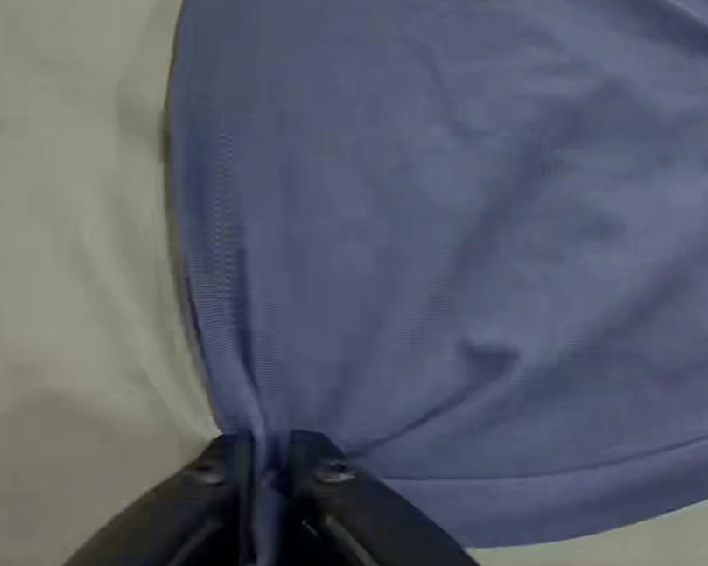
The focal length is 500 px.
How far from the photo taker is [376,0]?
0.161 meters

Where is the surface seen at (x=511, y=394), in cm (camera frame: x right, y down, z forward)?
(5.0, 3.5, 15.3)

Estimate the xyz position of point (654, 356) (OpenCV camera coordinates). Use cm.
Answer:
(11.3, 3.0, 16.7)

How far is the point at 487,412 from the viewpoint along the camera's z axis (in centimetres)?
15.1

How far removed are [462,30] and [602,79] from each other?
59mm

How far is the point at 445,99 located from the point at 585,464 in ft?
0.442

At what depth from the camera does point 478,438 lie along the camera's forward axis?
15.2cm

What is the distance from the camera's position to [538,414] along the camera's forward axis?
0.156 m

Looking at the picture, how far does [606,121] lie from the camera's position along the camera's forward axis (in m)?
0.174

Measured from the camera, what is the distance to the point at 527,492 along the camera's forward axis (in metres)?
0.154

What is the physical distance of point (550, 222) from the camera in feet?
0.538

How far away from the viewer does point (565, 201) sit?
0.166m

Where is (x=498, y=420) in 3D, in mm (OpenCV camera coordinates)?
(46, 44, 153)

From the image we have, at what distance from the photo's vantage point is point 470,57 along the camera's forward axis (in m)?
0.166

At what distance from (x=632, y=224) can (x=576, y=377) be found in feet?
0.195
